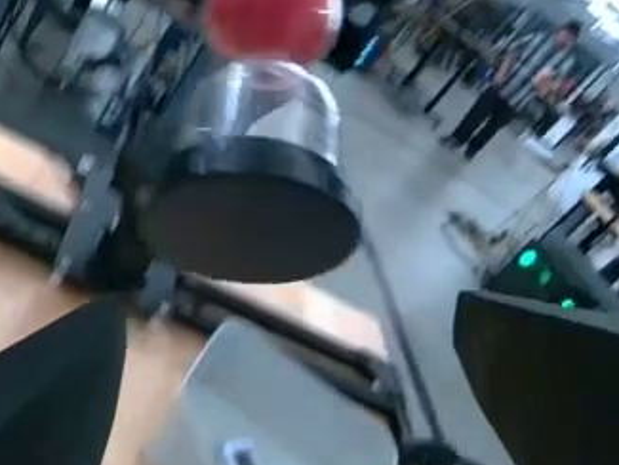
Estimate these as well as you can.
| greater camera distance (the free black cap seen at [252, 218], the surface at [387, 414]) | The surface at [387, 414] |
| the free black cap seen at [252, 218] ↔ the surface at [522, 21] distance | 213.1 inches |
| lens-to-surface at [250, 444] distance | 22.2 inches |
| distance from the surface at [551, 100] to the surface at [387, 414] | 189.4 inches |
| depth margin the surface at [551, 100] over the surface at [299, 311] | 166.8 inches |
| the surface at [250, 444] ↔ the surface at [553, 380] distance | 20.4 inches |
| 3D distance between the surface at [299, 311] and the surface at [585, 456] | 28.1 inches |
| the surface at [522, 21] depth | 197.0 inches |
